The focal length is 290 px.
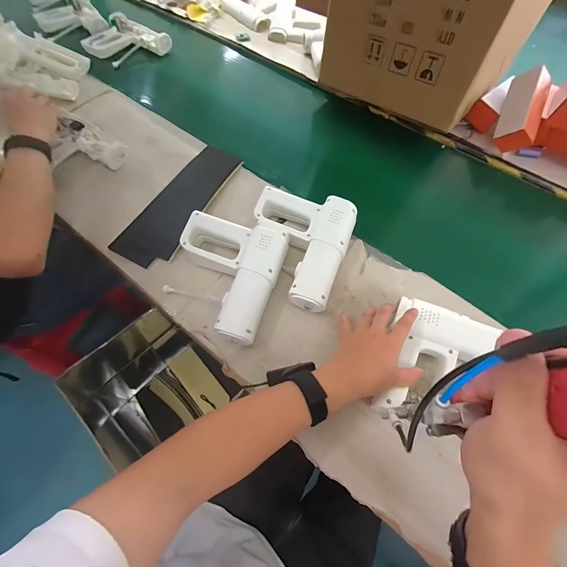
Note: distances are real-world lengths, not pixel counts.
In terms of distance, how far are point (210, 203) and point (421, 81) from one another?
52.8 cm

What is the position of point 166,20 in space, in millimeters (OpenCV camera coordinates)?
(-425, -957, 1065)

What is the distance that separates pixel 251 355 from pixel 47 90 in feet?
2.977

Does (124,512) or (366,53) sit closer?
(124,512)

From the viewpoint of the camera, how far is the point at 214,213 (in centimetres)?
59.3

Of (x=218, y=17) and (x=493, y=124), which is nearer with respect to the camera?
(x=493, y=124)

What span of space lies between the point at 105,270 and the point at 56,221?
0.205m

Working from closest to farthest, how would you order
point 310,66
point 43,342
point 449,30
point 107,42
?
point 449,30 → point 43,342 → point 310,66 → point 107,42

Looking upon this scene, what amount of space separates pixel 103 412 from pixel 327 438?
0.945 metres

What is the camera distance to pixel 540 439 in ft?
0.450

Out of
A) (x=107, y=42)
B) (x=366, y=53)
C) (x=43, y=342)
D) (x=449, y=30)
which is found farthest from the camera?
(x=107, y=42)

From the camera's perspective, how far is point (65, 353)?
3.010ft

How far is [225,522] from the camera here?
0.473 m

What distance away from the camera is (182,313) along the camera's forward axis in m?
0.502

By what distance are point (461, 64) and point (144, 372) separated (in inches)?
49.69

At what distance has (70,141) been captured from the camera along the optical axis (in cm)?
68.9

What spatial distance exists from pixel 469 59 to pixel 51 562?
0.901 metres

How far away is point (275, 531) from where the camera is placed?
484mm

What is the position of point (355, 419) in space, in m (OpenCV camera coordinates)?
(0.102, 0.193, 0.414)

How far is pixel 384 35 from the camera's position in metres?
0.625

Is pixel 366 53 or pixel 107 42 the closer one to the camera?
pixel 366 53

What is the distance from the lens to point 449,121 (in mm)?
657

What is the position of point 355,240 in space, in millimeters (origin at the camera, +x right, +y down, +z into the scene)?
(138, -81, 561)
